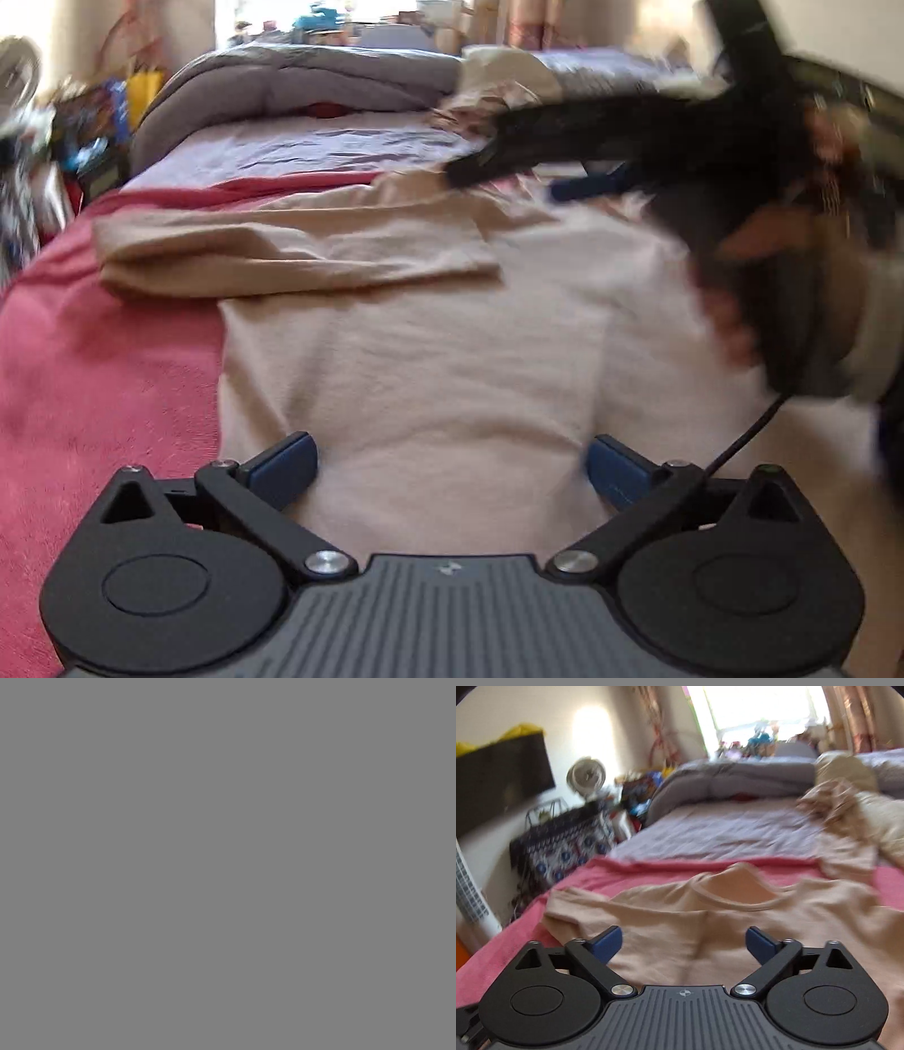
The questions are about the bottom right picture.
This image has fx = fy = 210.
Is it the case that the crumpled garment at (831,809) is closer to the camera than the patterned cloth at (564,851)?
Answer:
yes
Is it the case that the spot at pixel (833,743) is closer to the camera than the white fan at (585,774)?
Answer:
no
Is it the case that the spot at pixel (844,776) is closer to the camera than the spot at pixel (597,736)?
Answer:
yes
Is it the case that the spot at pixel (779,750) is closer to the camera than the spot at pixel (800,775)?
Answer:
no
